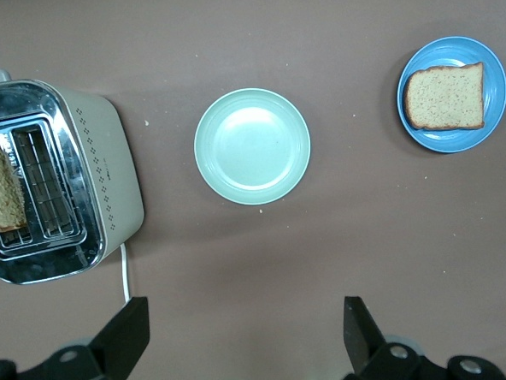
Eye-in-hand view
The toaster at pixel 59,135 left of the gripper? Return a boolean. true
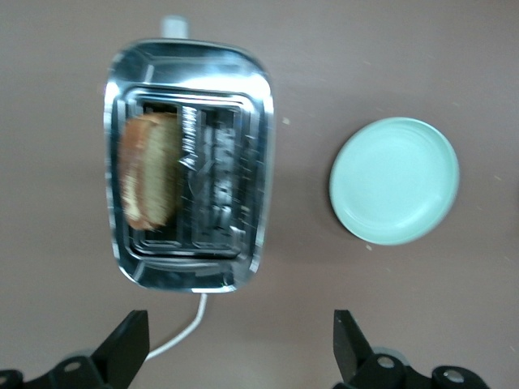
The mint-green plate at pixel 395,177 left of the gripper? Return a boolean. false
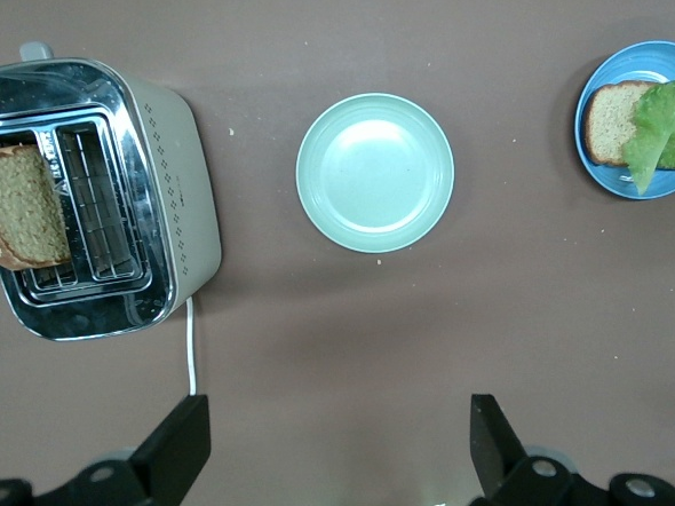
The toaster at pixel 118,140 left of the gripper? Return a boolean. true
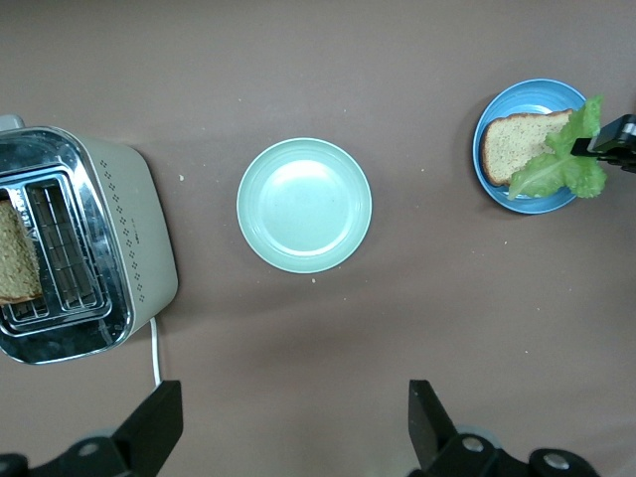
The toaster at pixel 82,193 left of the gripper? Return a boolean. true
